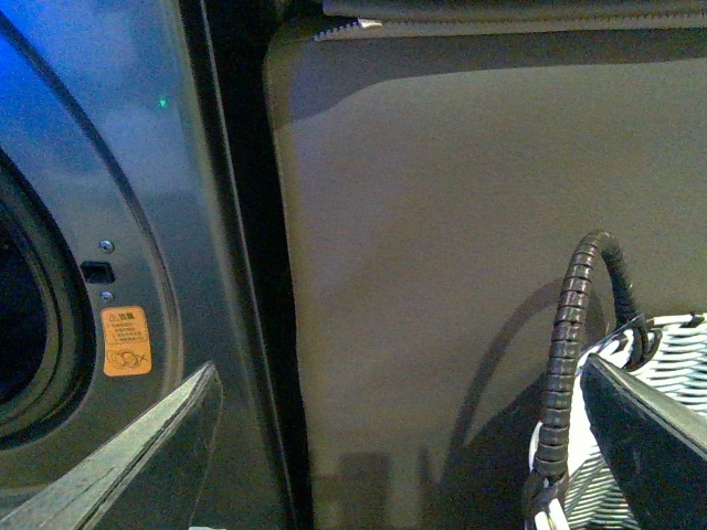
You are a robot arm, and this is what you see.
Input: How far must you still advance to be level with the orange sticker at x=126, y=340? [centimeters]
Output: 16.5 cm
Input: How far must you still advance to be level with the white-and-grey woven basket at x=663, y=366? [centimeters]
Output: 14.4 cm
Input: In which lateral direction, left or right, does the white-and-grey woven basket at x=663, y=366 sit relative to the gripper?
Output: Right
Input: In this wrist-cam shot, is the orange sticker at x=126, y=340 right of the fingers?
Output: No
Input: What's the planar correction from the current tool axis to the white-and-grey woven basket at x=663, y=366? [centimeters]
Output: Right by 19.8 cm / down by 13.1 cm
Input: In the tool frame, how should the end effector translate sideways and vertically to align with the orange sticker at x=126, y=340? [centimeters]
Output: Left by 16.8 cm / down by 12.7 cm
